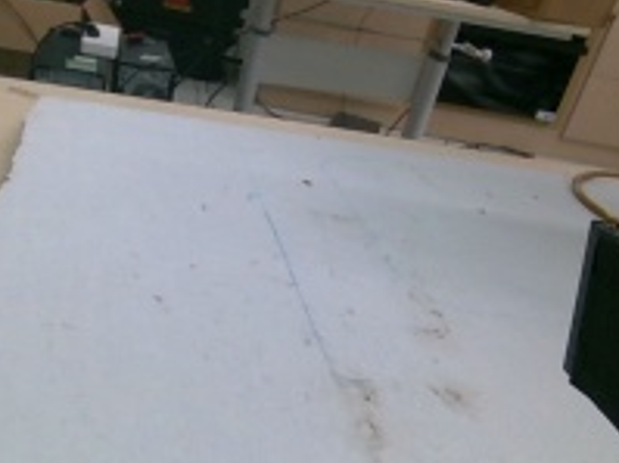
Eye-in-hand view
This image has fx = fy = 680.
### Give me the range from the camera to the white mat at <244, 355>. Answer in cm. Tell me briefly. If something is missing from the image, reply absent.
Roughly 25.1 centimeters.

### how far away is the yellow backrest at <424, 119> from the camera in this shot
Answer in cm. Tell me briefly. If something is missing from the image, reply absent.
absent

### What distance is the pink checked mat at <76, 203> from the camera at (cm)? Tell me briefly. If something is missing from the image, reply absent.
absent

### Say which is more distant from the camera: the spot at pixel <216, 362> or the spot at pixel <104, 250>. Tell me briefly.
The spot at pixel <104, 250> is the more distant one.

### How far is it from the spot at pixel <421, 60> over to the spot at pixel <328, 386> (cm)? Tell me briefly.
My estimate is 204.2 centimeters.

